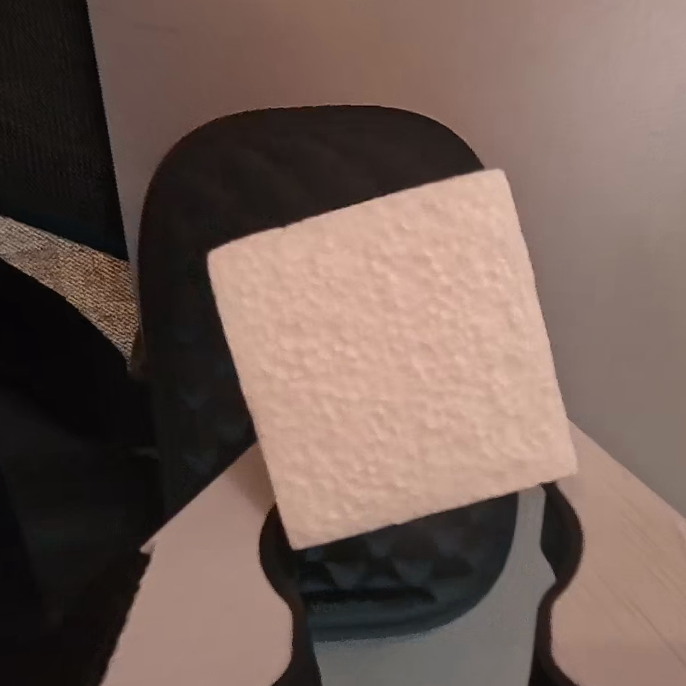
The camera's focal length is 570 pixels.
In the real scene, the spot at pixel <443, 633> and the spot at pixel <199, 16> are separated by 238 mm, point to point.
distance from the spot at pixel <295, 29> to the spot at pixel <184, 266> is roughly 94 mm
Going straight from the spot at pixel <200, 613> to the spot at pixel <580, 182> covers 201 mm.
